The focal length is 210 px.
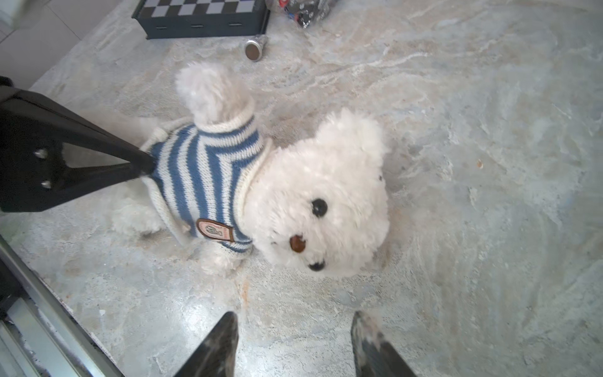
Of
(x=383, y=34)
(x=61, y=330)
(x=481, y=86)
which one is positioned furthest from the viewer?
(x=383, y=34)

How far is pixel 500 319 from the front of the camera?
205 mm

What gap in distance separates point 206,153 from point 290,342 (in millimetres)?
194

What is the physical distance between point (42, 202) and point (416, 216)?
333mm

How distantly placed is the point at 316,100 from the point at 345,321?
0.913 ft

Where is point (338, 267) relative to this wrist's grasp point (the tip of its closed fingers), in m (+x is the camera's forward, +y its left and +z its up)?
(0.074, -0.039, 0.003)

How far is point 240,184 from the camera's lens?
173mm

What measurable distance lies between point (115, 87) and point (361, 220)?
1.605ft

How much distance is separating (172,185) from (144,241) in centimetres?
15.2

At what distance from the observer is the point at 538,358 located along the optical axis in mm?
192

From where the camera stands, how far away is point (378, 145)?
0.559 ft

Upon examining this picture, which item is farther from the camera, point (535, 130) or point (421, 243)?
point (535, 130)

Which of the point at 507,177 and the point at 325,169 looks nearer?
the point at 325,169

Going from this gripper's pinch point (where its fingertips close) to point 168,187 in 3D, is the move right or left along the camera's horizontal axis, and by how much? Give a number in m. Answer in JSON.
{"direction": "left", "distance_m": 0.102}

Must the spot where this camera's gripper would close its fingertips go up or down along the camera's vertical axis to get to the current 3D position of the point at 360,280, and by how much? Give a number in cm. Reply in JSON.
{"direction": "down", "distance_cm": 2.9}

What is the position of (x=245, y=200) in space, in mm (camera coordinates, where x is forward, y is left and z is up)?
(171, 36, 2)

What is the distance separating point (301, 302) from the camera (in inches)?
9.19

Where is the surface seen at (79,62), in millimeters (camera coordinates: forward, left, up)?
(432, 427, 268)

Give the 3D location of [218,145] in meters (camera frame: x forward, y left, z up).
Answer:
(0.169, 0.057, 0.043)

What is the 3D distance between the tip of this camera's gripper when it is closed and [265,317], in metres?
0.156

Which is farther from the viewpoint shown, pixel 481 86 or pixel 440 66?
pixel 440 66

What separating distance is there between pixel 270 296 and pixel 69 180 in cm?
20.1

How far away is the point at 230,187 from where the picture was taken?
17.5 centimetres

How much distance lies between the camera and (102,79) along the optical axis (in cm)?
40.5

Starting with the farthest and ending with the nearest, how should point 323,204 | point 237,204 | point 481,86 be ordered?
1. point 481,86
2. point 237,204
3. point 323,204

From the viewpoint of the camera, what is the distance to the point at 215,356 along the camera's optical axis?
0.231ft

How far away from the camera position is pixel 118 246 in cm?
28.6
